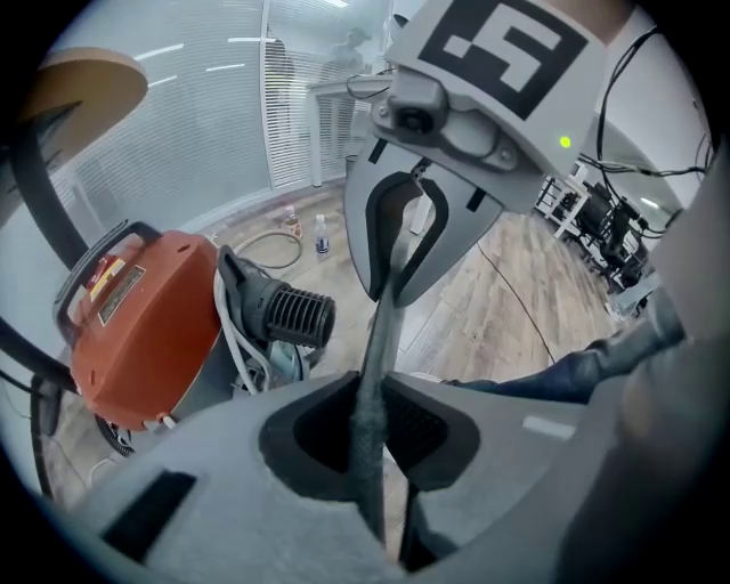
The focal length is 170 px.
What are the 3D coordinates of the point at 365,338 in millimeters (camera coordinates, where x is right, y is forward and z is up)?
(1, 536, -163)

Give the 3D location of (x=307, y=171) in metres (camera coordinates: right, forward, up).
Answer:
(-0.459, 1.180, 0.923)

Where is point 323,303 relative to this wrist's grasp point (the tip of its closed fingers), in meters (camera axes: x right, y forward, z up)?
(-0.043, 0.030, 0.040)

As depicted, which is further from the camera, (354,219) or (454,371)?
(454,371)

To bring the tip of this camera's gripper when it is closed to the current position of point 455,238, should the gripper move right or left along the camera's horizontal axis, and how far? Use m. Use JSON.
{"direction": "right", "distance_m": 0.047}

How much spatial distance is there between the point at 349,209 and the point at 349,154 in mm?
1723

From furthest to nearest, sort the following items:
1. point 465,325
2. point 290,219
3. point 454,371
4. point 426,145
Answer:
point 290,219 → point 465,325 → point 454,371 → point 426,145

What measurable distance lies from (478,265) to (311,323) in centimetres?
100.0

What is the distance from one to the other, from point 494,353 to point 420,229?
728 mm

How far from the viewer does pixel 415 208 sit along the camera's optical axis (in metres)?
1.180

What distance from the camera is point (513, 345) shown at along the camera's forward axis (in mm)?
561

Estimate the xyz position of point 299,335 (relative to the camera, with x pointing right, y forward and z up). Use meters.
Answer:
(-0.053, 0.131, -0.039)

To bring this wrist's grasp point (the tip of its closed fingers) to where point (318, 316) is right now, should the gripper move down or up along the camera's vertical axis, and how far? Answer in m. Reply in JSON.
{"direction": "up", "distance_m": 0.030}

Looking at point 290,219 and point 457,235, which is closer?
point 457,235

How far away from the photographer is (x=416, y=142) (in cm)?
7.8

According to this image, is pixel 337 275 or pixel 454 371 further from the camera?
pixel 337 275

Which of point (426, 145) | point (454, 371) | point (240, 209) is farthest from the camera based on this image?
point (240, 209)

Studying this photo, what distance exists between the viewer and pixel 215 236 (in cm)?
77.4

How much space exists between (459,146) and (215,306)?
0.667ft

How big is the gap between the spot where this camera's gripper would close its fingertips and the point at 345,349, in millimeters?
425

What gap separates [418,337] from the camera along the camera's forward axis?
557mm

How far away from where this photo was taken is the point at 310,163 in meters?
1.147

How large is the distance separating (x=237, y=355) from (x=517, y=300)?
1081mm

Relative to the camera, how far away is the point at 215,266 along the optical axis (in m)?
0.128

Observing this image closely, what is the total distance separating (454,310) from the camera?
641 mm

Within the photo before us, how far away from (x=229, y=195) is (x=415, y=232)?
1202 millimetres

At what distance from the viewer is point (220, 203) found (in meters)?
0.843
